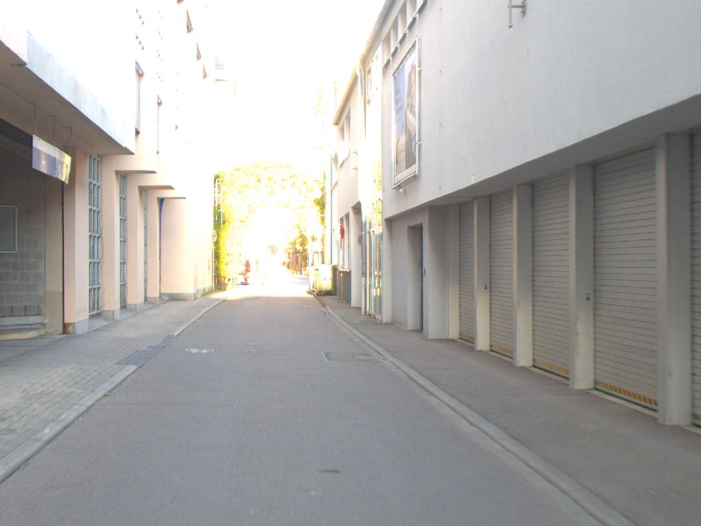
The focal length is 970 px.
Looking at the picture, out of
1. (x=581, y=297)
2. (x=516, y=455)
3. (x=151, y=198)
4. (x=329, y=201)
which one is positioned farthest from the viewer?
(x=329, y=201)

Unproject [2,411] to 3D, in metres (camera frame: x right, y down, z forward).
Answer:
(-3.40, 1.39, 9.35)

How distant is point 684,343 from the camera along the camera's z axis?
929cm

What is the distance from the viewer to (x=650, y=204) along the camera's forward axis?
10.4 metres

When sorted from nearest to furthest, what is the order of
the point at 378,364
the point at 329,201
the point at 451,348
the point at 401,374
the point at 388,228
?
the point at 401,374, the point at 378,364, the point at 451,348, the point at 388,228, the point at 329,201

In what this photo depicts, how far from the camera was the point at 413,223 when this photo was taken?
72.7 ft

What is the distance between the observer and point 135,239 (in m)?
28.7

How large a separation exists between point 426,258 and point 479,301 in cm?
344

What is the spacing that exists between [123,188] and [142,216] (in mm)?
1585

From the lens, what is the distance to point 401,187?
22.8 m

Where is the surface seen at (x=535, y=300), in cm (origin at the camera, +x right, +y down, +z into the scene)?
(273, 53, 1462)

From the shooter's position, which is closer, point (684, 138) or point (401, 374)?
point (684, 138)

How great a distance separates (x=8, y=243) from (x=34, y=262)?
2.12 feet

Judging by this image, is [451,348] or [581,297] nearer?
[581,297]

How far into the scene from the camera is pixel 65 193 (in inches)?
754

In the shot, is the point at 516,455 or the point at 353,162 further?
the point at 353,162

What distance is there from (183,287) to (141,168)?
14409 millimetres

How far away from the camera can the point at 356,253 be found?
34440mm

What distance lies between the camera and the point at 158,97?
81.3ft

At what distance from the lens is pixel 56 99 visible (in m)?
13.7

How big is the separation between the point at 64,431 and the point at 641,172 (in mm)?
6497

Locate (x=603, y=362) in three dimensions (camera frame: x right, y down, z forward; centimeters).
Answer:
(303, 114, 1191)

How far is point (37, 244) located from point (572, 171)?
10964 mm
